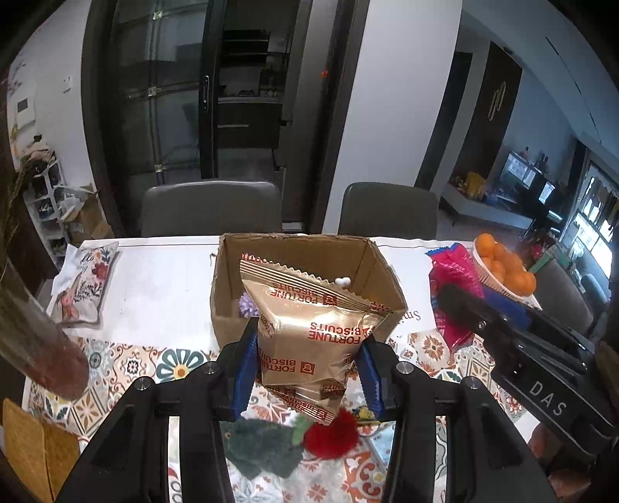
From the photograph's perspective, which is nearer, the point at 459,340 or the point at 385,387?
the point at 385,387

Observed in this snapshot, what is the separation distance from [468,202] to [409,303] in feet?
7.742

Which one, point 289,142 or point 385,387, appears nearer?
point 385,387

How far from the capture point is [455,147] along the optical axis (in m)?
2.160

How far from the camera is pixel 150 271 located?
0.443 m

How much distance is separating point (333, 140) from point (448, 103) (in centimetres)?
217.7

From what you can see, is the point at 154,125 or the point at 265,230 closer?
the point at 265,230

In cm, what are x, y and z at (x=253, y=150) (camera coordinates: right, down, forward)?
(-74.7, -156.9, 300.1)

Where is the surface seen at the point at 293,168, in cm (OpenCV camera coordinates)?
(-9.0, -65.5, 155.7)

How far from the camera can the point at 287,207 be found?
1791 millimetres

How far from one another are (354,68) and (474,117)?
1.903 m

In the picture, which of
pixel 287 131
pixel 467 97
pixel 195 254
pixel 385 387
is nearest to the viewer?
pixel 385 387

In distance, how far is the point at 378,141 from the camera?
1232 mm

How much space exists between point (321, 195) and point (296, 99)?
64.8cm

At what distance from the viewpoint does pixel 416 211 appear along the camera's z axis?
703mm

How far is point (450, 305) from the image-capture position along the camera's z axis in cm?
11.4

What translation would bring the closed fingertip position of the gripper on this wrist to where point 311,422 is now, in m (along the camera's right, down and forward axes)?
(0.006, 0.165, 0.120)

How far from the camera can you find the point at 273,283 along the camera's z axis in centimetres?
9.8

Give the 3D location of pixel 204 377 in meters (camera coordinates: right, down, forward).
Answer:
(-0.035, 0.040, 0.070)

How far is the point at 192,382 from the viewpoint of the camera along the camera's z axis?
0.067 metres

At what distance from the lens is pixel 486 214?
7.322ft

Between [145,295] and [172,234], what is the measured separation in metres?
0.199

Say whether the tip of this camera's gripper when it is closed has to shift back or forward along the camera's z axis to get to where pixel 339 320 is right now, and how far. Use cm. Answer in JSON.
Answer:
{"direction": "back", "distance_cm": 4.0}

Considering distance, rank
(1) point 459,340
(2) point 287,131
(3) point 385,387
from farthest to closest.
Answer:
(2) point 287,131
(1) point 459,340
(3) point 385,387

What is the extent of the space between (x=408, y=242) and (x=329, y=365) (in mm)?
634

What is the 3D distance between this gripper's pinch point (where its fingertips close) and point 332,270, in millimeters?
276

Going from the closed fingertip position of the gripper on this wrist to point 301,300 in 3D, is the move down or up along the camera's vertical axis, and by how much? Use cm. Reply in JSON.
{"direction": "up", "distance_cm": 2.0}
